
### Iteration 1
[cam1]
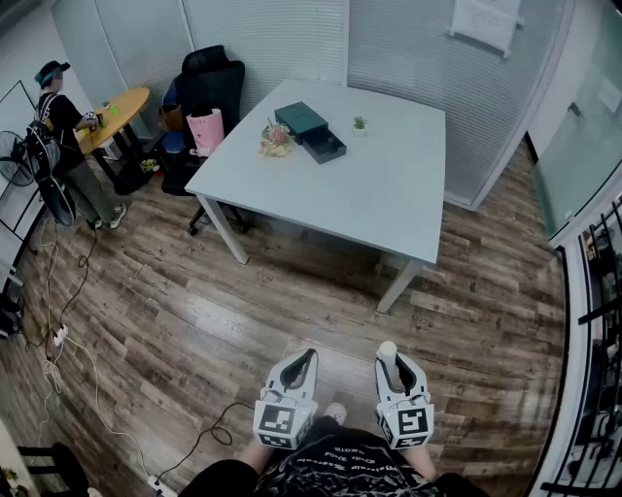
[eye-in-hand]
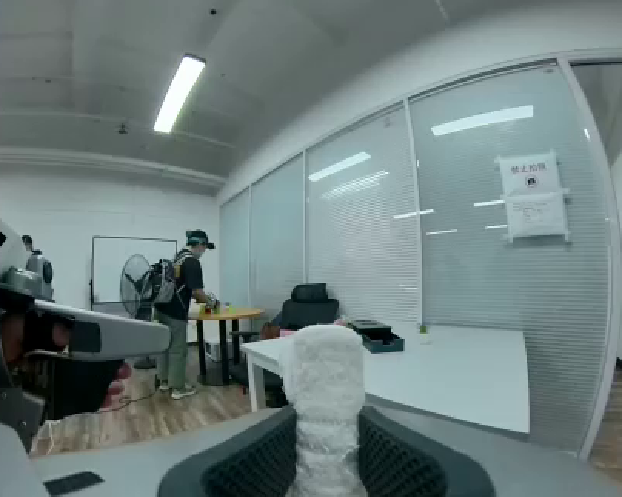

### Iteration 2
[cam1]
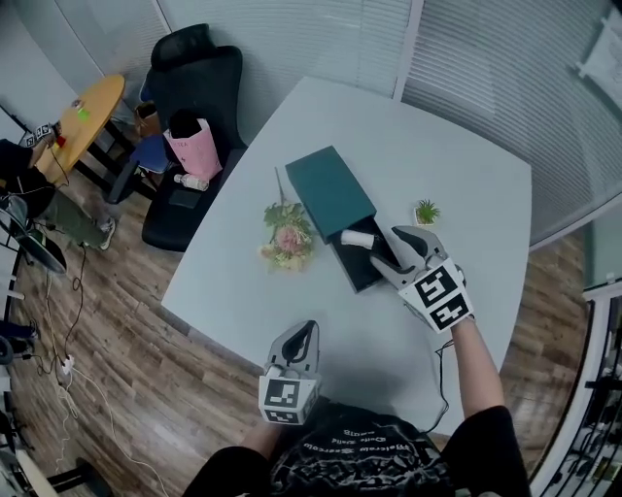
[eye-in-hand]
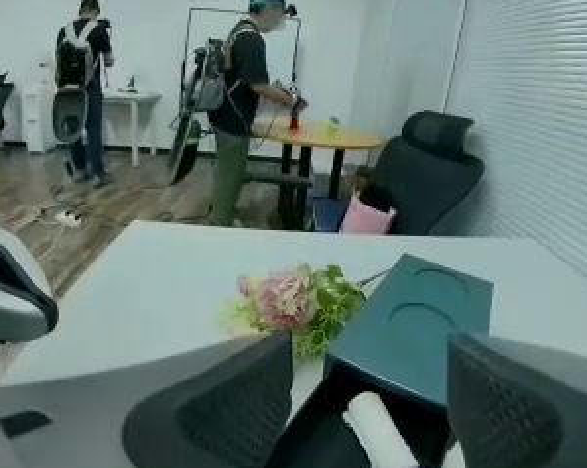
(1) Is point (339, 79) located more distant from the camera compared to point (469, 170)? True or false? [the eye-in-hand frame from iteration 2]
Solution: True.
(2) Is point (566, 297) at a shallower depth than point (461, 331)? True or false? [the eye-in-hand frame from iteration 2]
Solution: False.
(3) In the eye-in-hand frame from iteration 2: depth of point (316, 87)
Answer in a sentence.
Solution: Measured from the camera, point (316, 87) is 331.2cm away.
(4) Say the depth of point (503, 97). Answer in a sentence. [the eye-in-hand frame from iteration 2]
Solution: The distance between the lens and point (503, 97) is 78.7cm.
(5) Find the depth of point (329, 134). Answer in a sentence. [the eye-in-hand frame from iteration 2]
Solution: Point (329, 134) appears at a camera distance of 197.0cm.
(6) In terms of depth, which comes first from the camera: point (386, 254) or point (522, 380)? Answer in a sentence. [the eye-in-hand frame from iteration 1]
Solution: Looking at point (386, 254) and point (522, 380), the camera sits closer to point (522, 380).
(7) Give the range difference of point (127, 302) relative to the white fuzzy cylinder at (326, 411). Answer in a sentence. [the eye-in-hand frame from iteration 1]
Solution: Depth-wise, point (127, 302) exceeds the white fuzzy cylinder at (326, 411) by 268.9cm.
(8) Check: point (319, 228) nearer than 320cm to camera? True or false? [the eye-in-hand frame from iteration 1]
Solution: True.
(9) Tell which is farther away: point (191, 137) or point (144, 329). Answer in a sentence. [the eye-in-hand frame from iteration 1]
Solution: Between point (191, 137) and point (144, 329), the object deeper in the scene is point (191, 137).
